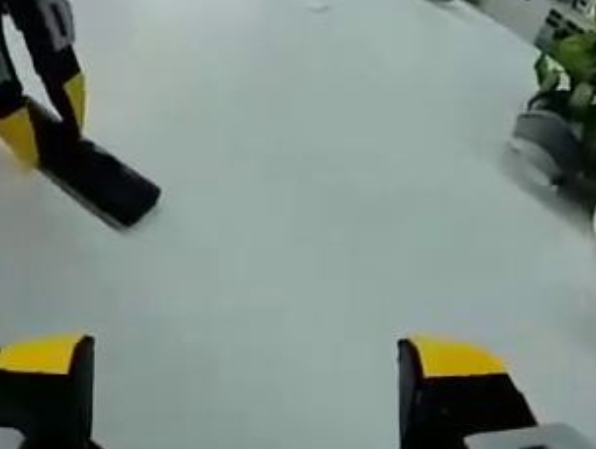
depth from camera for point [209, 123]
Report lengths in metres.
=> Looks like 0.341 m.
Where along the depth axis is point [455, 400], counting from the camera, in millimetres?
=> The depth is 91 mm.
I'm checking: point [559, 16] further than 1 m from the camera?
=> Yes
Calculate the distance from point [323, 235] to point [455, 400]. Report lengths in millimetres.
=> Approximately 221 mm.
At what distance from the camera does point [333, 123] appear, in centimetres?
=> 39.6 cm from the camera.
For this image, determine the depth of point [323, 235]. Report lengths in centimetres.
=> Around 30.8 cm.
